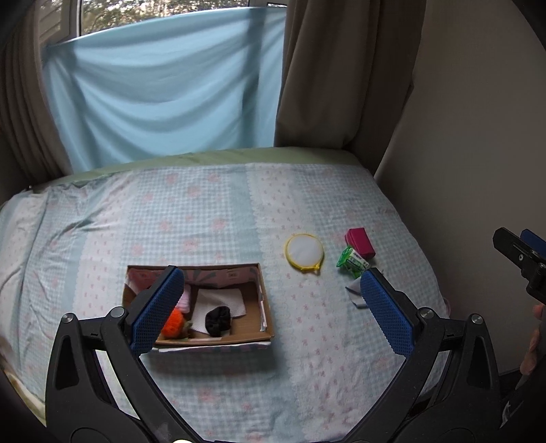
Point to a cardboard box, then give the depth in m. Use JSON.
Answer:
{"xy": [264, 300], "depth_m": 0.401}

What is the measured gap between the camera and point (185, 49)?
0.66 meters

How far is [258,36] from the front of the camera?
694mm

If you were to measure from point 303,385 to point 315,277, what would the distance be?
0.968ft

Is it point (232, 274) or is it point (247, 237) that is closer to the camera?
point (232, 274)

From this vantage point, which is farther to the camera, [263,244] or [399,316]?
[263,244]

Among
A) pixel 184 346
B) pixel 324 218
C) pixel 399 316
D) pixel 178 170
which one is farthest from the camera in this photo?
pixel 178 170

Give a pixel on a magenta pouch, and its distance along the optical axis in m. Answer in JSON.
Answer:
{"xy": [361, 243], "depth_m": 0.578}

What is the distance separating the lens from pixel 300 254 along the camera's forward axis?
0.57 m

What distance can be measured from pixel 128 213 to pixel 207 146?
0.61 meters

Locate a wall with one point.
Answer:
(478, 136)

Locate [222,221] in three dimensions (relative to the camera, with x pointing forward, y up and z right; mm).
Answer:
(631, -40, -156)

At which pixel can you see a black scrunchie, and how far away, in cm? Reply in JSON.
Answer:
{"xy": [218, 320], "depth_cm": 40.7}

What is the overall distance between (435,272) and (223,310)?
0.85m

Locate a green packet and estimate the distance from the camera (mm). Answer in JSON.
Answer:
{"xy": [353, 262], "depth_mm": 528}

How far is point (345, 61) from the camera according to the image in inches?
24.46

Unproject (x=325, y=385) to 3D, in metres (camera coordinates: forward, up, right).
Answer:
(0.346, -0.411, 0.120)

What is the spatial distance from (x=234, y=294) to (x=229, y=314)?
2.26 inches

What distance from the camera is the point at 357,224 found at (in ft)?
2.22

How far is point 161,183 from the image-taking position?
2.299 feet

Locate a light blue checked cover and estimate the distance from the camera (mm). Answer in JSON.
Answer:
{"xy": [239, 211], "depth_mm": 662}

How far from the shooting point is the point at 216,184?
0.73 meters

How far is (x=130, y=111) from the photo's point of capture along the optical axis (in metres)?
0.79
